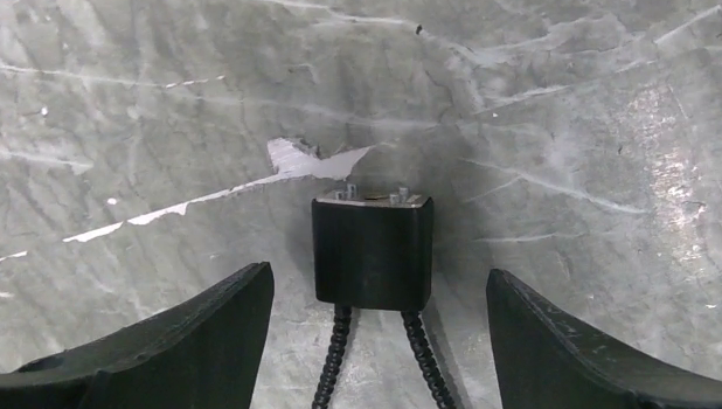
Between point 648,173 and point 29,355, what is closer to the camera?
point 648,173

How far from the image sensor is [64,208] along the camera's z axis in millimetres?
182

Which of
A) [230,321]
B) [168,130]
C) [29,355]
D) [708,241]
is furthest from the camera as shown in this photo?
[29,355]

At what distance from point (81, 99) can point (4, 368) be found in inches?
4.45

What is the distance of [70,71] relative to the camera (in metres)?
0.17

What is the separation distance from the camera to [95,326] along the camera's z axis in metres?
0.19

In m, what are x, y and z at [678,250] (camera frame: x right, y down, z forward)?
(0.093, 0.013, 0.140)

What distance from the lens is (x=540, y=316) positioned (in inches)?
3.99

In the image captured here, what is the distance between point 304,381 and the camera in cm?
17.6

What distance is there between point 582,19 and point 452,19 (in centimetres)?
3.5

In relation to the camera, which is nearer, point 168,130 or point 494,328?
point 494,328

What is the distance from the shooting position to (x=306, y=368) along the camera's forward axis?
0.572ft

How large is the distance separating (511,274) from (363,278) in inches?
1.62

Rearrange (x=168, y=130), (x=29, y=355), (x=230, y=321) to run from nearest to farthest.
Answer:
(x=230, y=321), (x=168, y=130), (x=29, y=355)

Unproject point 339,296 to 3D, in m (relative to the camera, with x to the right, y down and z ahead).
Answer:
(-0.006, 0.027, 0.147)

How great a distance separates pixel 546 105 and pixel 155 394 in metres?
0.12

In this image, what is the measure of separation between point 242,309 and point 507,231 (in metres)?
0.08

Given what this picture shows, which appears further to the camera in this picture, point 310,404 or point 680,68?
point 310,404

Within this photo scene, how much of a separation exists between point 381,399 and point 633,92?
12.4 cm

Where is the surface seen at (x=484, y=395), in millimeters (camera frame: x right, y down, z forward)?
(41, 63, 162)

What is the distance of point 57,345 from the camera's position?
195 mm

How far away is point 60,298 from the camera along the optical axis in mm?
190

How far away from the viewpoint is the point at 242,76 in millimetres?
158
